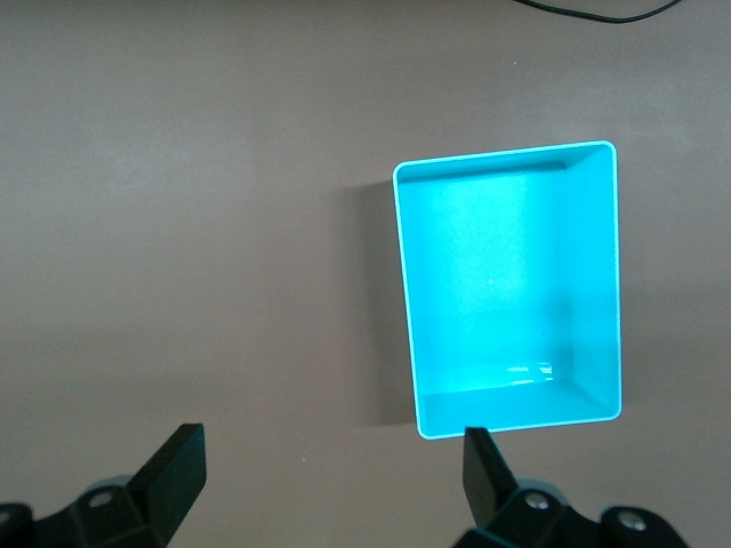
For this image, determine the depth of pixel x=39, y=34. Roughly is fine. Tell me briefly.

Approximately 549 mm.

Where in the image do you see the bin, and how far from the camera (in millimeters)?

x=604, y=285, 518 mm

